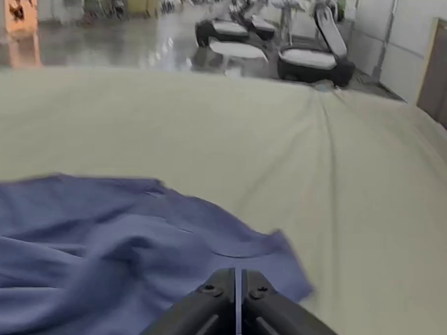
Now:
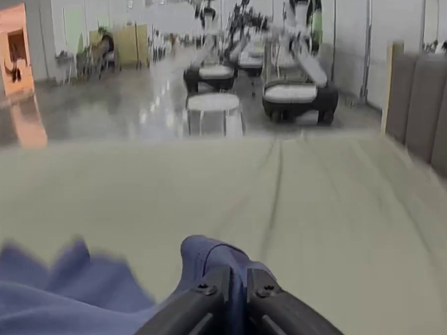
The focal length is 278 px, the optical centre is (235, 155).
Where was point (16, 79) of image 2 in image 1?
[19, 18]
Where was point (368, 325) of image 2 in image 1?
out of view
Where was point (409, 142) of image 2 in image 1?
[443, 117]
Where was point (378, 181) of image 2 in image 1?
[422, 146]
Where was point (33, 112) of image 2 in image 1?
[32, 51]
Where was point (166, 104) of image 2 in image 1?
[174, 55]
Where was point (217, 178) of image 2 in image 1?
[259, 114]
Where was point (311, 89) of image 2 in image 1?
[330, 58]
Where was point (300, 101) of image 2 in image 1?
[318, 67]
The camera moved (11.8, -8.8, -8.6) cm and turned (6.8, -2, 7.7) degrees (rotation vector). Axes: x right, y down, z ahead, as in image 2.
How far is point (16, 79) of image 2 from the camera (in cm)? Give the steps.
In image 1: (19, 18)
Lens distortion: too large to triangulate
Depth by eye ≈ 607.1 cm
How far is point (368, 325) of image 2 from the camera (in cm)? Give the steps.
In image 1: out of view, so can't triangulate
Depth by eye ≈ 32.1 cm
